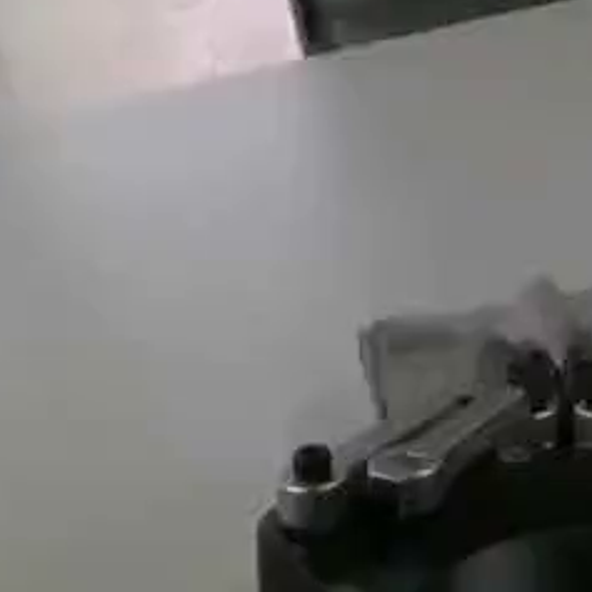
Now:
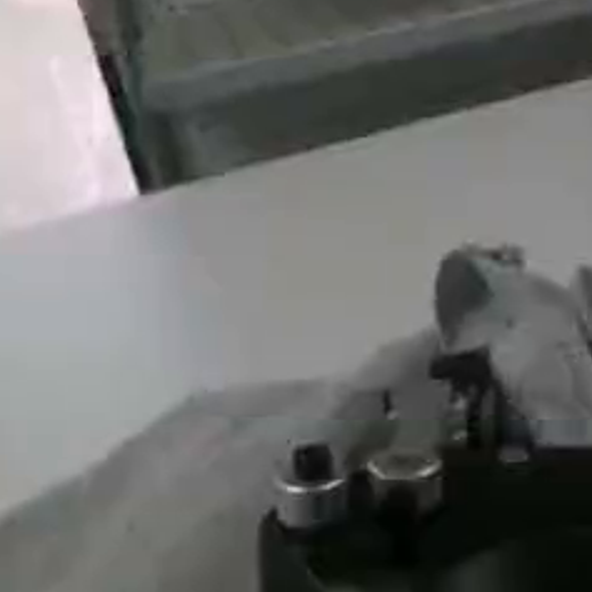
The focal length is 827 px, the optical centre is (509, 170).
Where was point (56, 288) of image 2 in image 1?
[330, 104]
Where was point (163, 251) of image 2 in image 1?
[418, 79]
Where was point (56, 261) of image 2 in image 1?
[320, 87]
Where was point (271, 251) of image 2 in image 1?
[520, 79]
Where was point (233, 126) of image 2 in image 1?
[376, 32]
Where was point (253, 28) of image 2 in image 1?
out of view
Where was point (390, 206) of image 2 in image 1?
out of view
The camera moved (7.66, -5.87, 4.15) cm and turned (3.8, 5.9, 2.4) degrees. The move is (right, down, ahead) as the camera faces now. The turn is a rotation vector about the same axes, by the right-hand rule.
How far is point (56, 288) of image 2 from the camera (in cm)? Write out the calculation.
Same point in image 1: (330, 104)
Lens distortion: small
Without the rotation = (330, 104) rotated by (-3.8, -5.9, -2.4) degrees = (238, 167)
Shift in x = 238 - 56 = 182 px
Pixels from centre = 238 - 509 = -271 px
Depth = (focal length × move right - pixels from centre × move ahead) / shift = (827 × 7.66 - (-271) × 4.15) / 182 = (6334.82 - (-1124.65)) / 182 = 7459.47 / 182 = 41.0 cm
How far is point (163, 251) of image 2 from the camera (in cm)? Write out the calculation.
Same point in image 1: (418, 79)
Lens distortion: small
Without the rotation = (418, 79) rotated by (-3.8, -5.9, -2.4) degrees = (329, 139)
Shift in x = 329 - 163 = 166 px
Pixels from centre = 329 - 509 = -180 px
Depth = (focal length × move right - pixels from centre × move ahead) / shift = (827 × 7.66 - (-180) × 4.15) / 166 = (6334.82 - (-747)) / 166 = 7081.82 / 166 = 42.7 cm
